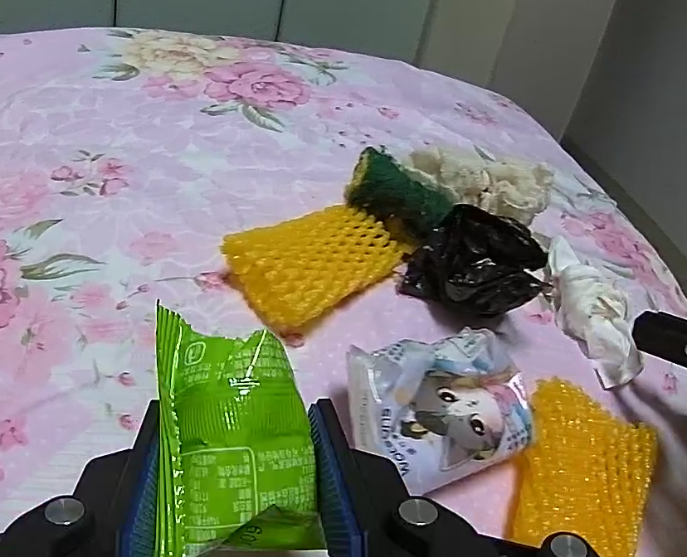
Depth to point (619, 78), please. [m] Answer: 2.064 meters
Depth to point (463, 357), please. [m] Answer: 0.182 meters
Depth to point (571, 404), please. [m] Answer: 0.194 meters
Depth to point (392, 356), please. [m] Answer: 0.153 meters
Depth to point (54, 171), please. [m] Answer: 0.230 meters
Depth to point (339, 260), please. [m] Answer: 0.214 meters
